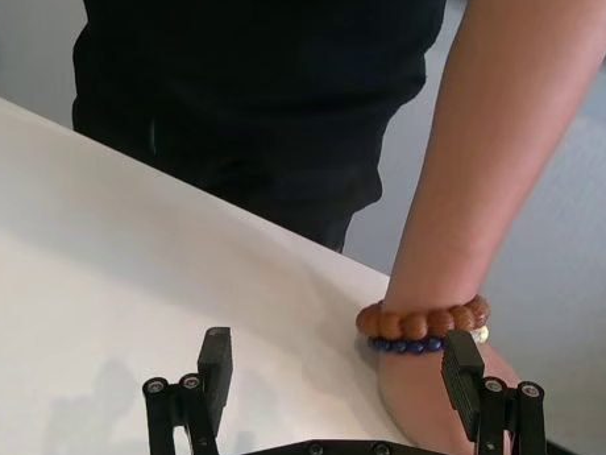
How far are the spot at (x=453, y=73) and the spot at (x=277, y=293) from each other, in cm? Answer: ~18.0 centimetres
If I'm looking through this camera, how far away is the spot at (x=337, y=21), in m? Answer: ~0.388 metres
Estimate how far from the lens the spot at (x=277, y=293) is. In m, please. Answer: ~0.357 metres
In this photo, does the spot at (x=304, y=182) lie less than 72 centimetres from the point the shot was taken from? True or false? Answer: true
